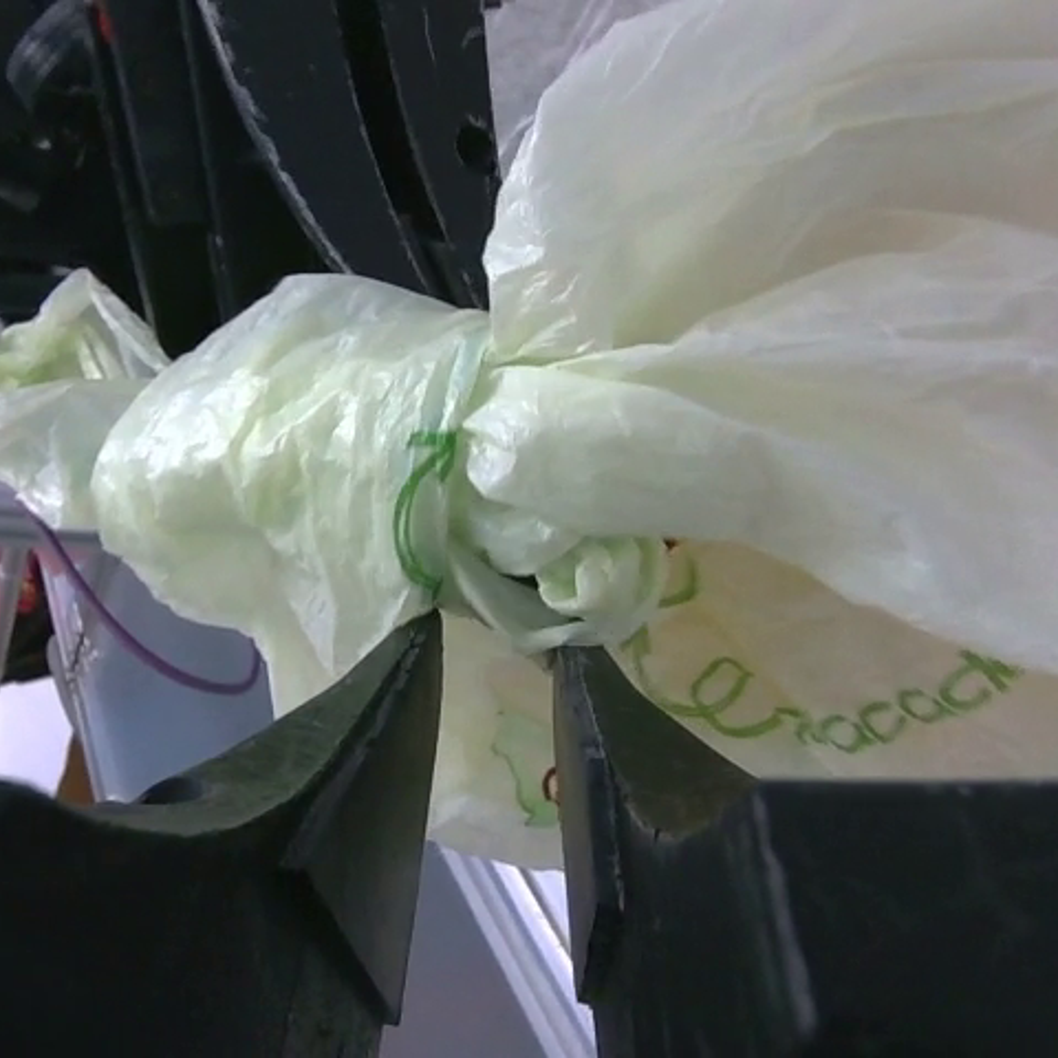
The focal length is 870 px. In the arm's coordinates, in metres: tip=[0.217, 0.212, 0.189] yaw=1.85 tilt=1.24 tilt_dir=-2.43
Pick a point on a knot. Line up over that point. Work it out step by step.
Knot: at (512, 554)
Where the gripper would land: (493, 631)
Gap right in the image ~ 0.021 m
Gap up in the image ~ 0.011 m
Image right, in the arm's axes = (cos(yaw), sin(yaw)) = (cos(1.85), sin(1.85)) = (-0.276, 0.961)
Image up, in the arm's axes = (-sin(yaw), cos(yaw)) = (-0.961, -0.276)
Move = gap right * image right + gap up * image up = 0.021 * (-0.276, 0.961) + 0.011 * (-0.961, -0.276) = (-0.016, 0.017) m
Goal = tip + move = (0.217, 0.212) + (-0.016, 0.017) = (0.201, 0.229) m
Distance to move = sqrt((-0.016)**2 + 0.017**2) = 0.023 m
Lined up before moving (within 0.02 m)? 0.023 >= 0.02, so no
